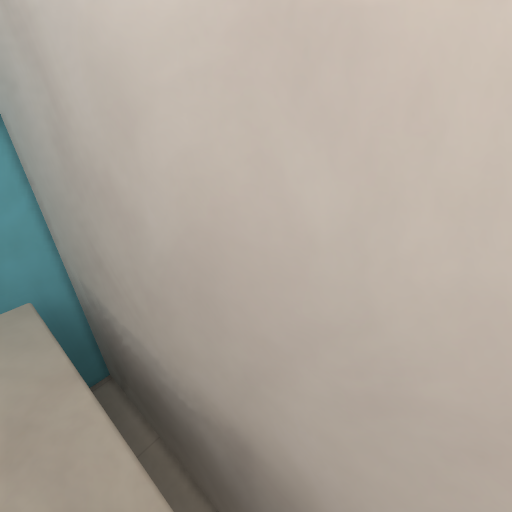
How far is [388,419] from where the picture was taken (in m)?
0.303

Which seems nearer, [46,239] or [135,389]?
[46,239]

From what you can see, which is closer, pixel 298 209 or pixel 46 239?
pixel 298 209

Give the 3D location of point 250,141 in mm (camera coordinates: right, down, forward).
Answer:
(-6, -117, 282)

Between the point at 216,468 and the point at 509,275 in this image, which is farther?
the point at 216,468

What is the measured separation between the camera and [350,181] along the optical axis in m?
0.229

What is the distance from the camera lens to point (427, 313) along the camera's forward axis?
0.229 metres

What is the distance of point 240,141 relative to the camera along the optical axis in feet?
0.953

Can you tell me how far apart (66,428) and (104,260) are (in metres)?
0.425

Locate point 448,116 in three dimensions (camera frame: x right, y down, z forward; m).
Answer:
(0.120, -0.087, 0.172)

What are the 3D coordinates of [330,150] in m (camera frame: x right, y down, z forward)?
(0.062, -0.088, 0.230)

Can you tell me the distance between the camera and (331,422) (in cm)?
37.4

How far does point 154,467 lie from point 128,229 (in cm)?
118.8

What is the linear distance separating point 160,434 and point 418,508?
1265mm

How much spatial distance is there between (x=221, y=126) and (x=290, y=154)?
0.094 meters

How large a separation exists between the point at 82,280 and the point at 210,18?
3.675 feet

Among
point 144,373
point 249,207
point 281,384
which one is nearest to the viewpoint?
point 249,207

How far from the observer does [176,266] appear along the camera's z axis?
0.503 metres

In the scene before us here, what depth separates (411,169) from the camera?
0.196m

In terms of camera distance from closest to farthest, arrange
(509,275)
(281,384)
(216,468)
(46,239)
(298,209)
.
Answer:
(509,275)
(298,209)
(281,384)
(216,468)
(46,239)

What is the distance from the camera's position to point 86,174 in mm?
625

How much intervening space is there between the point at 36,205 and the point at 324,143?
1283mm

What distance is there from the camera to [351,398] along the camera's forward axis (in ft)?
1.081
